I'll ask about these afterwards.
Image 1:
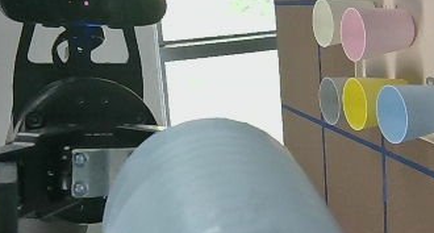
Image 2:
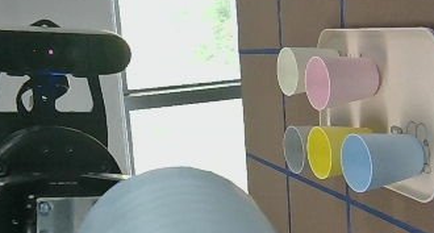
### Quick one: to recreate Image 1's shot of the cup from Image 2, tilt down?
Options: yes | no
yes

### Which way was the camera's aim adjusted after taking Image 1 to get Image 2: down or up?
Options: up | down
up

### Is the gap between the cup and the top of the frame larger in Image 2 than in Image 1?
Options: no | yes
yes

